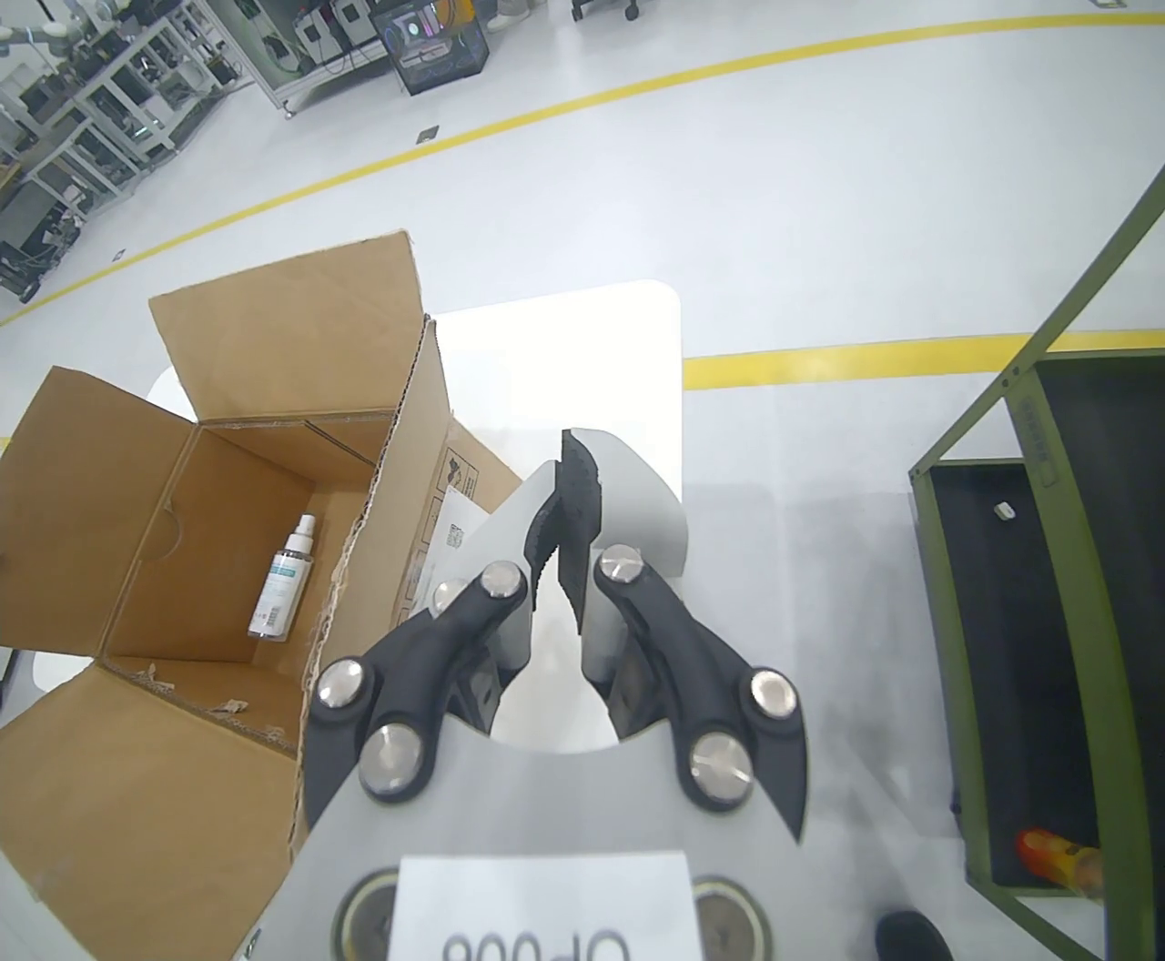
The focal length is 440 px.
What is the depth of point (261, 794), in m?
0.223
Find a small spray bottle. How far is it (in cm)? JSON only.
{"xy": [280, 595], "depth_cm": 46.7}
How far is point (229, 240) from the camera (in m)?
2.381
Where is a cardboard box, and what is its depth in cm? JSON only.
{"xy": [147, 809], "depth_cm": 22.1}
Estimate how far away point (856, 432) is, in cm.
94.9
